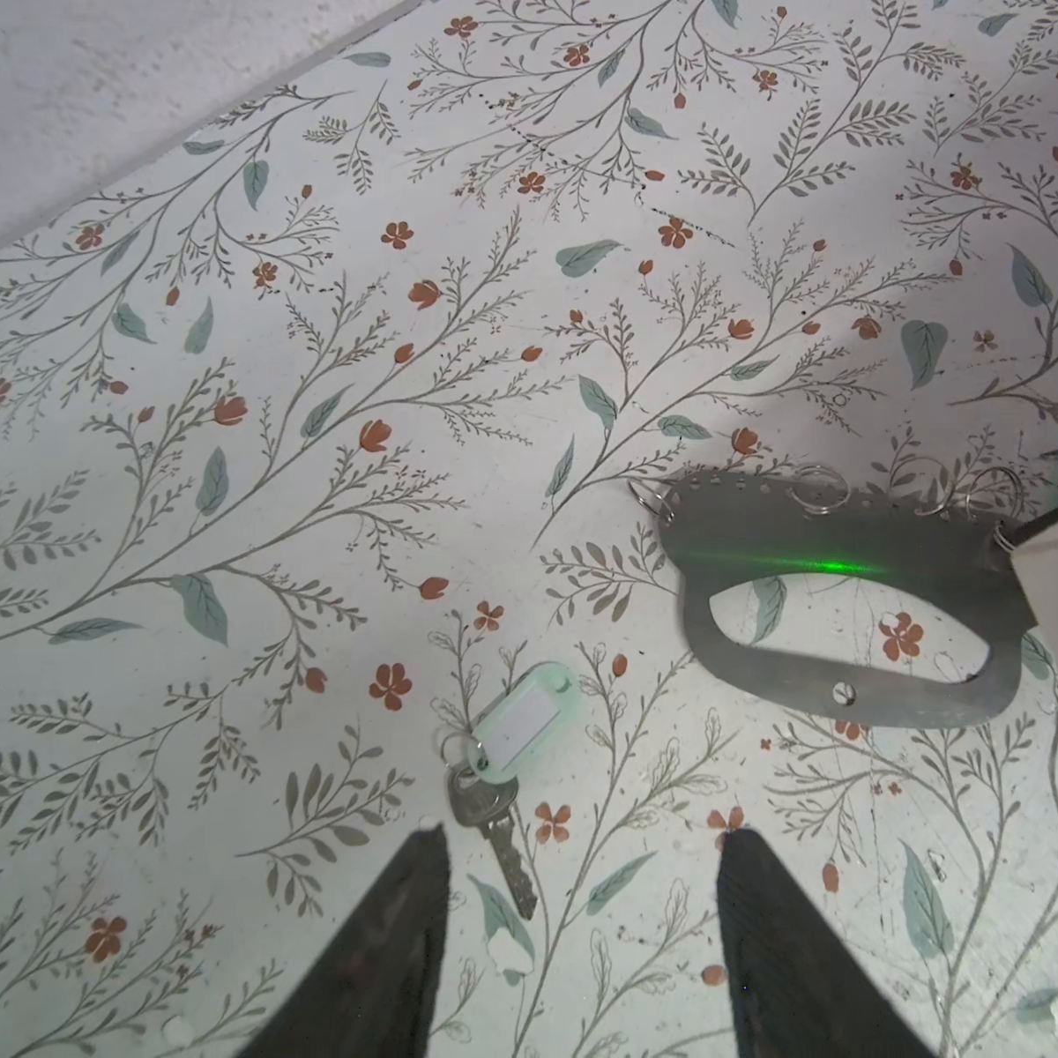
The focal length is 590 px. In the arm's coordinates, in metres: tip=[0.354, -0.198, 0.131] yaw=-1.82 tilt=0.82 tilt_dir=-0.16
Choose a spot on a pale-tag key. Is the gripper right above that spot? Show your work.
Pale-tag key: pixel (496, 796)
Spot straight below the gripper: (611, 802)
Offset right in the picture ≈ -0.043 m
Offset up in the picture ≈ 0.002 m
Picture right, in the arm's axes = (cos(yaw), sin(yaw)) = (cos(-1.82), sin(-1.82)) = (-0.247, -0.969)
Picture up, in the arm's axes = (-sin(yaw), cos(yaw)) = (0.969, -0.247)
Move = offset right × picture right + offset up × picture up = -0.043 × (-0.247, -0.969) + 0.002 × (0.969, -0.247) = (0.013, 0.041) m
Target = tip + move = (0.354, -0.198) + (0.013, 0.041) = (0.367, -0.157) m
Length of the move = √(0.013² + 0.041²) = 0.043 m
Lined up (within 0.02 m)? 0.043 ≥ 0.02, so no
